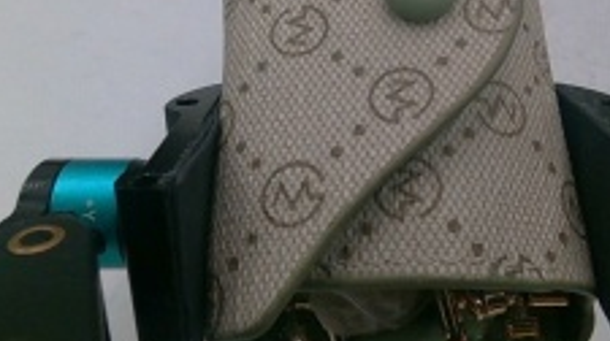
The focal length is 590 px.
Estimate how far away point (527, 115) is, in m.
0.077
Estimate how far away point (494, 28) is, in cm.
7.3
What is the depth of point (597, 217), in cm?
8.3
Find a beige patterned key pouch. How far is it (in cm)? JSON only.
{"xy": [399, 236], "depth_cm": 6.8}
